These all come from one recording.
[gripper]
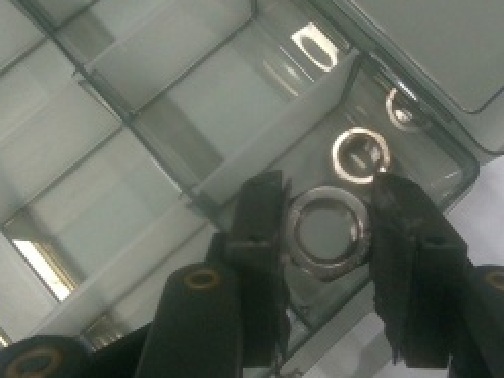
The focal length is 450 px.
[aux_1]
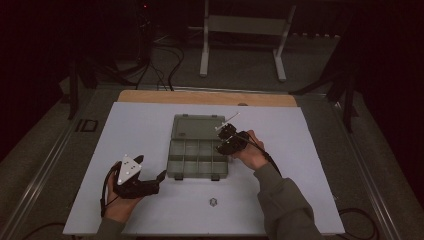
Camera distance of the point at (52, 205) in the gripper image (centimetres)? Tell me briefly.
17 cm, roughly.
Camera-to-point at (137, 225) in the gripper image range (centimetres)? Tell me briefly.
Roughly 16 cm from the viewpoint.
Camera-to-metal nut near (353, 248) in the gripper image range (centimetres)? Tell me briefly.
Roughly 9 cm from the viewpoint.
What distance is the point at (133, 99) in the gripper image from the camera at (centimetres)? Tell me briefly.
I'd estimate 16 cm.
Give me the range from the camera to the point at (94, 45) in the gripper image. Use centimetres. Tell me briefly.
18 cm from the camera.
